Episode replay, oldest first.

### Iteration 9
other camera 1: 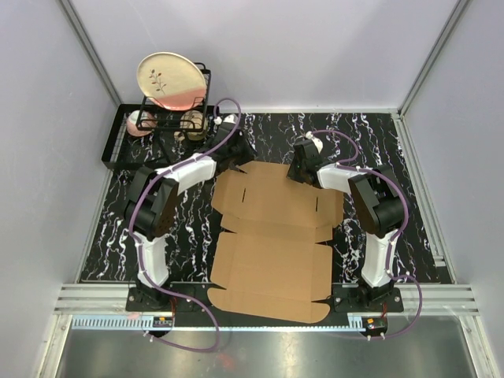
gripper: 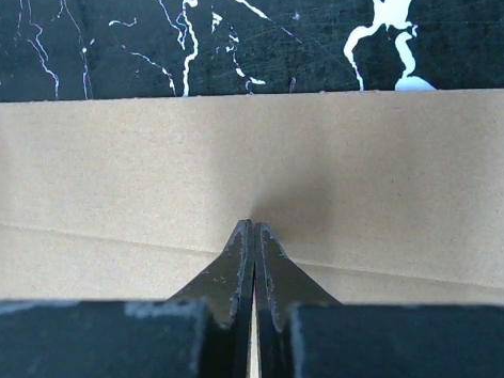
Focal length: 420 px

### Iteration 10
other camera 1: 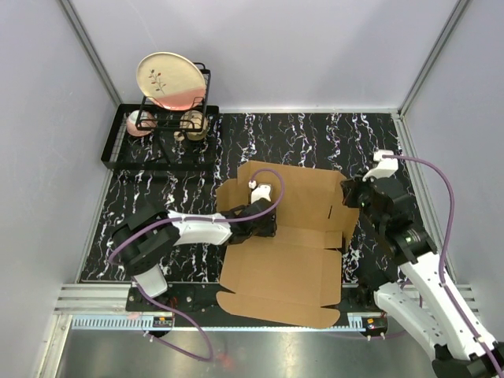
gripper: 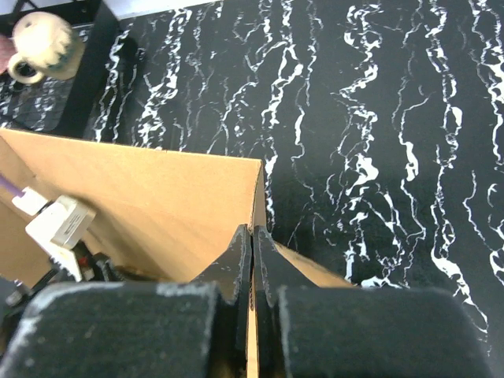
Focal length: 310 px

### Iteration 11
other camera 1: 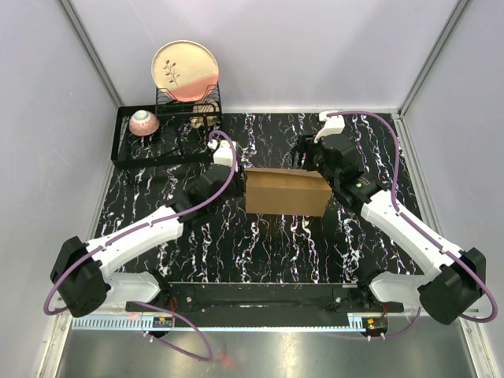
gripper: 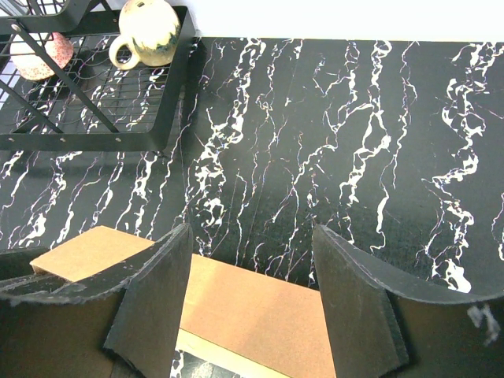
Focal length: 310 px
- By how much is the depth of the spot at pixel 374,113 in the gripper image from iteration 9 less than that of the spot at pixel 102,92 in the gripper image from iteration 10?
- 0.448 m.
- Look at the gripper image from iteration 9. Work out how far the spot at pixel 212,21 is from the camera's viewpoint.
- 0.146 m.
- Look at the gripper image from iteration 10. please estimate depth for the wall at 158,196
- 0.246 m.
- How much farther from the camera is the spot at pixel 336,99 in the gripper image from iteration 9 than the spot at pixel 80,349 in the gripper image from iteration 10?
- 0.102 m.
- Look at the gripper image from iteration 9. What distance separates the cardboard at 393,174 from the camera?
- 0.129 m.
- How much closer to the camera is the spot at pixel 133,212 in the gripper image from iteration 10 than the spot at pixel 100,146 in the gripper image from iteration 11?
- 0.198 m.
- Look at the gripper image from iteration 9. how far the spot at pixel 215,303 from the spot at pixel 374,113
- 0.080 m.
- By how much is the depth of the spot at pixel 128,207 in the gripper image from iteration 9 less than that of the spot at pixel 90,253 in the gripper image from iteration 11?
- 0.051 m.
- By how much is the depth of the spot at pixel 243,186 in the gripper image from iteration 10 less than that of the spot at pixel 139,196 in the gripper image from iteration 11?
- 0.283 m.
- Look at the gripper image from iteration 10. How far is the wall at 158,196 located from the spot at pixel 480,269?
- 0.329 m.
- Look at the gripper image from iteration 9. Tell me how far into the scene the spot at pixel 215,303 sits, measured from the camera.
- 0.079 m.
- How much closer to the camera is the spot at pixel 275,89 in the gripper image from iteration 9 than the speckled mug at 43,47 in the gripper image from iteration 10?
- 0.370 m.
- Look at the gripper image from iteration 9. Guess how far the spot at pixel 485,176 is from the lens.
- 0.119 m.
